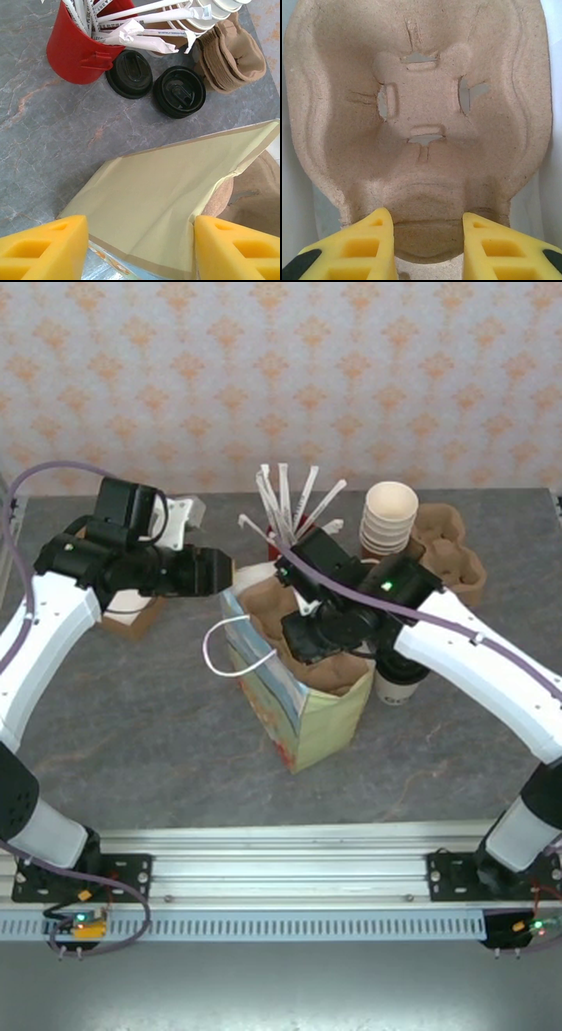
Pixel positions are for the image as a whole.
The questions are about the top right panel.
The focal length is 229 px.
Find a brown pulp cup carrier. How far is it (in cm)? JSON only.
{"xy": [417, 110], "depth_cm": 11.9}
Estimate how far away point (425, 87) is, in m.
0.117
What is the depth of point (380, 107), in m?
0.120
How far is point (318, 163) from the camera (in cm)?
9.0
